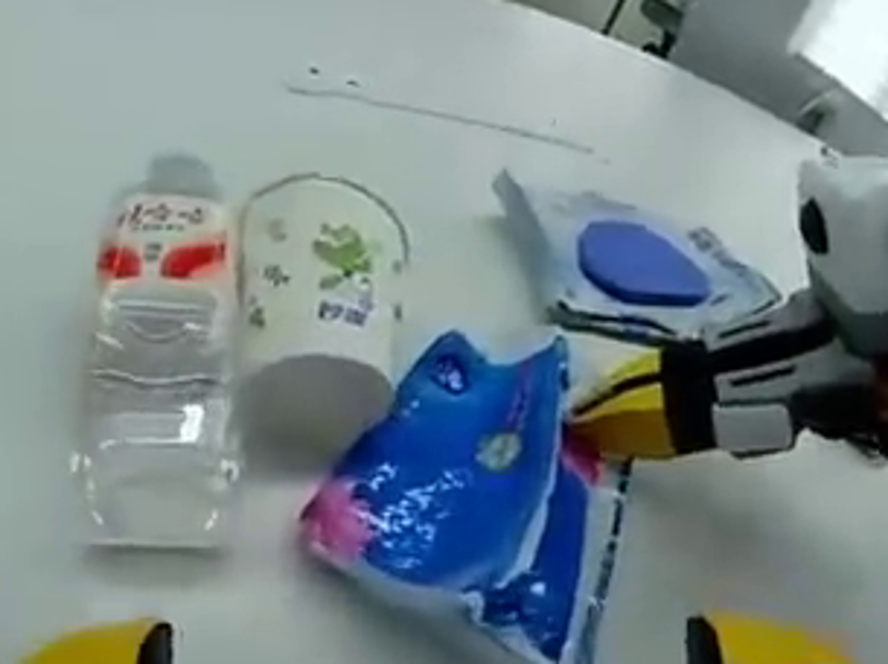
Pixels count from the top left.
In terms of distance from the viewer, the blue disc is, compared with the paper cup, farther.
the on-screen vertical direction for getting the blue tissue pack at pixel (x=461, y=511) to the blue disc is up
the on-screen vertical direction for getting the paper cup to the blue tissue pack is down
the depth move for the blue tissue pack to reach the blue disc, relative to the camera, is farther
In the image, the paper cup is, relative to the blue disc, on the left.
